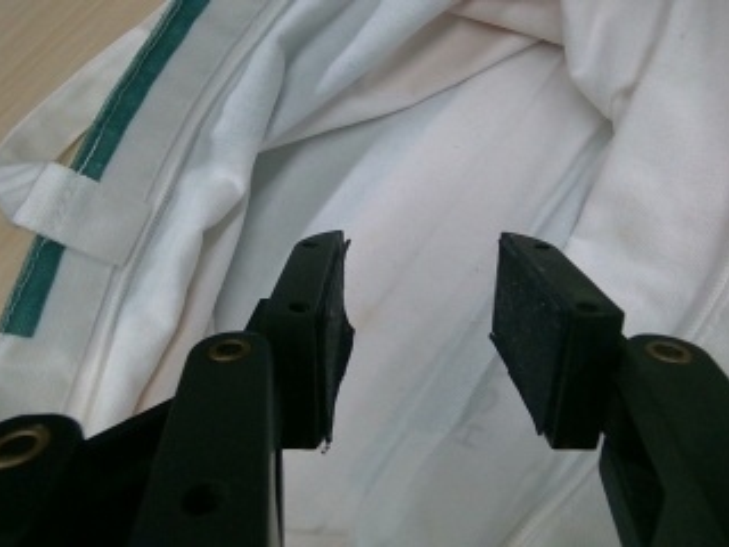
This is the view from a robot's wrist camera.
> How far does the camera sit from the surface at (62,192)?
16.5 centimetres.
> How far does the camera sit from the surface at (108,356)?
17.2 centimetres.
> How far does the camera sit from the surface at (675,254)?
15.5 centimetres.
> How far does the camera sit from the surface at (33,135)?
26.8 centimetres.
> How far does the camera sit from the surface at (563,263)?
9.5 centimetres.
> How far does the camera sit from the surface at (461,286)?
19.4 centimetres.
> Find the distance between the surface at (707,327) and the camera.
13.8 centimetres.
